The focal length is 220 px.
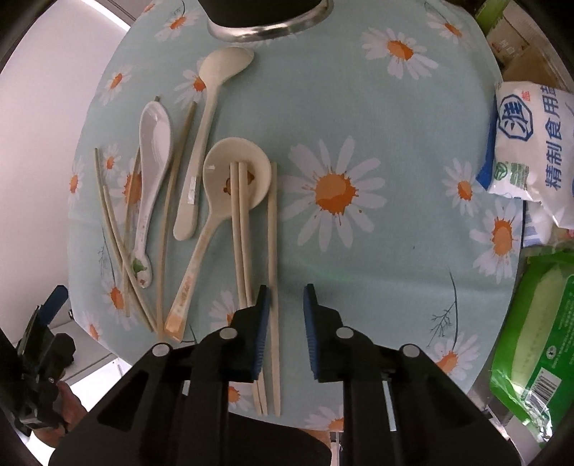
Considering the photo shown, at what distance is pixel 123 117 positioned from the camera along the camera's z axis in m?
0.148

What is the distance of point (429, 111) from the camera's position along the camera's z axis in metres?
0.107

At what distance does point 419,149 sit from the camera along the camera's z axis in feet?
0.365

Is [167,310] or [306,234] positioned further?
[167,310]

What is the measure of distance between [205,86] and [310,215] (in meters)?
0.128

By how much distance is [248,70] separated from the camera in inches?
4.94

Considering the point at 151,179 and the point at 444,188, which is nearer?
the point at 444,188

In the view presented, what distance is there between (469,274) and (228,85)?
21.7 cm

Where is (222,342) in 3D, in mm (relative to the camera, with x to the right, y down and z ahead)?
(-23, 39, 73)

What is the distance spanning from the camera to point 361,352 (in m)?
0.067

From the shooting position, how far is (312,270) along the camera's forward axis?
0.128 meters

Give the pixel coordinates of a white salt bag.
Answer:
(527,151)

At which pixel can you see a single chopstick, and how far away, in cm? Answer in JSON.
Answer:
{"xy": [273, 258], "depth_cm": 13.0}

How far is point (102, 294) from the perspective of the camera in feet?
0.544

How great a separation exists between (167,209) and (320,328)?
0.126 m

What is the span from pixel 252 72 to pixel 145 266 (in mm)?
167

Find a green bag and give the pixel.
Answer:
(538, 323)

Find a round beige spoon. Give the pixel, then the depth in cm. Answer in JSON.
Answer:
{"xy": [218, 170], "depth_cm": 12.5}

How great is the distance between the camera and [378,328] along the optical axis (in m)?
0.123

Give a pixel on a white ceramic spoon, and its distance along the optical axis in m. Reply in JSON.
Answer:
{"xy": [153, 179], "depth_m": 0.136}

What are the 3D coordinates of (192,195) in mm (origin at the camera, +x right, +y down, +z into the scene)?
(-61, -28, 134)
